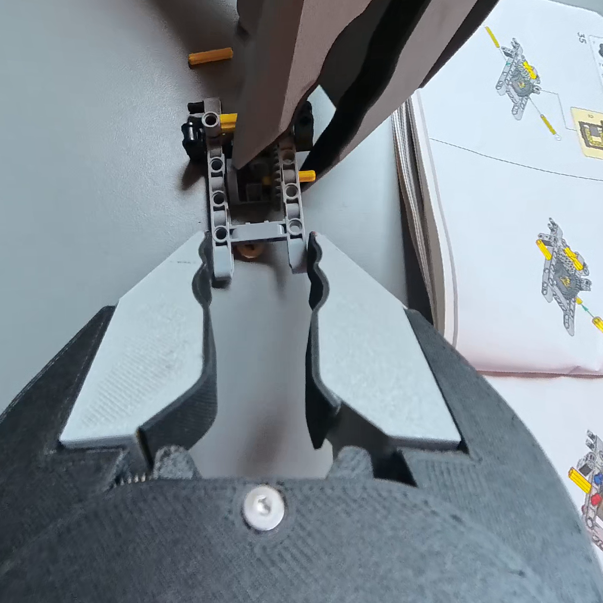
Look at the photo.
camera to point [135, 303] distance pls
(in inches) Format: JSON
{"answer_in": 3.5}
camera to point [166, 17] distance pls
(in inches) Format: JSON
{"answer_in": 6.3}
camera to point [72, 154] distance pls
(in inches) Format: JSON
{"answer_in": 5.3}
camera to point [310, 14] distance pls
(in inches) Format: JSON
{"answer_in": 3.9}
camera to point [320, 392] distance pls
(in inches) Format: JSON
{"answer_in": 2.9}
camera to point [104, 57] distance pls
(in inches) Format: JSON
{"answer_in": 5.7}
